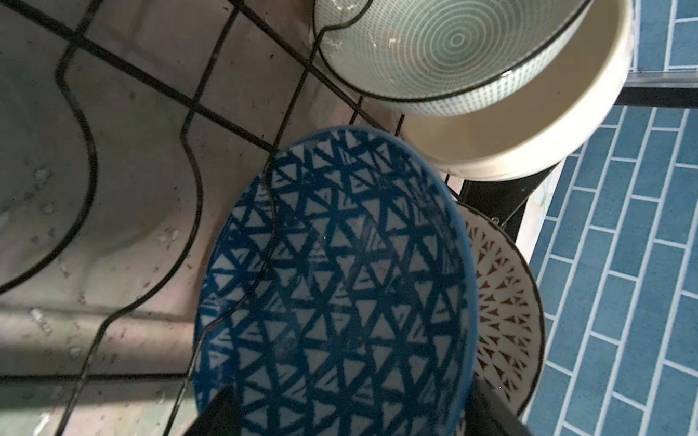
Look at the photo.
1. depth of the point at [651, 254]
Around 52.0 centimetres.
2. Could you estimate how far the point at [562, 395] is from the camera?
Looks like 51.3 centimetres.
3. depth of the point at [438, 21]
About 16.7 centimetres from the camera.
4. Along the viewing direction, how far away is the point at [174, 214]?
The camera is 14.5 centimetres from the point at [174, 214].
